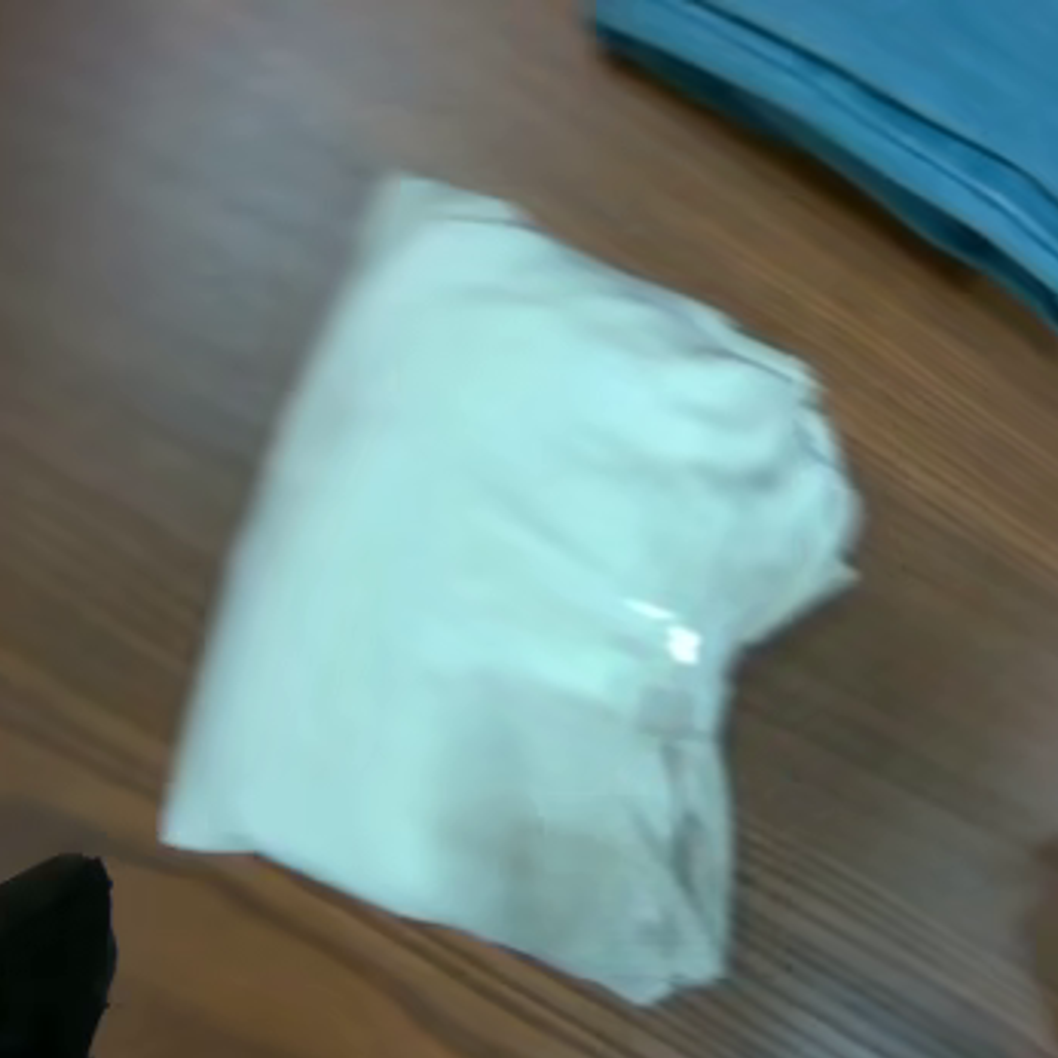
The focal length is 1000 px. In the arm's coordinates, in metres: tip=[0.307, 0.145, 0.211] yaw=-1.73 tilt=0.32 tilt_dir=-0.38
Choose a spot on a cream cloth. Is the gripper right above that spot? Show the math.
Cream cloth: at (521, 689)
Spot straight below the gripper: (549, 592)
Offset right in the picture ≈ -0.007 m
Offset up in the picture ≈ -0.025 m
Picture right, in the arm's axes = (cos(yaw), sin(yaw)) = (cos(-1.73), sin(-1.73)) = (-0.159, -0.987)
Picture up, in the arm's axes = (-sin(yaw), cos(yaw)) = (0.987, -0.159)
Move = offset right * picture right + offset up * picture up = -0.007 * (-0.159, -0.987) + (-0.025) * (0.987, -0.159) = (-0.024, 0.011) m
Target = tip + move = (0.307, 0.145) + (-0.024, 0.011) = (0.283, 0.156) m
Length of the move = sqrt((-0.024)^2 + 0.011^2) = 0.026 m
Lined up (within 0.02 m)? 0.026 >= 0.02, so no
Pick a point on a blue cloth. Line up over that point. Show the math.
Blue cloth: at (964, 108)
Spot straight below the gripper: (549, 592)
Offset right in the picture ≈ 0.110 m
Offset up in the picture ≈ 0.127 m
Picture right, in the arm's axes = (cos(yaw), sin(yaw)) = (cos(-1.73), sin(-1.73)) = (-0.159, -0.987)
Picture up, in the arm's axes = (-sin(yaw), cos(yaw)) = (0.987, -0.159)
Move = offset right * picture right + offset up * picture up = 0.110 * (-0.159, -0.987) + 0.127 * (0.987, -0.159) = (0.108, -0.129) m
Target = tip + move = (0.307, 0.145) + (0.108, -0.129) = (0.415, 0.016) m
Length of the move = sqrt(0.108^2 + (-0.129)^2) = 0.168 m
Lined up to begin with (within 0.02 m)? 0.168 >= 0.02, so no
